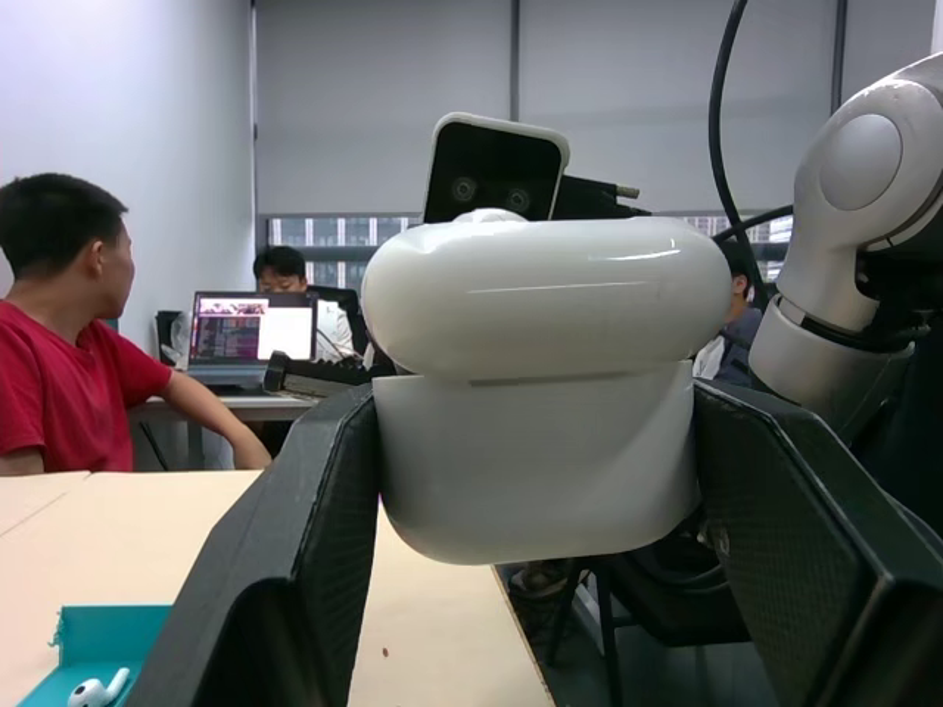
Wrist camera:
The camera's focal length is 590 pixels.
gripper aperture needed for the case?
4.9 cm
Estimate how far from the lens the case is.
8.6 cm
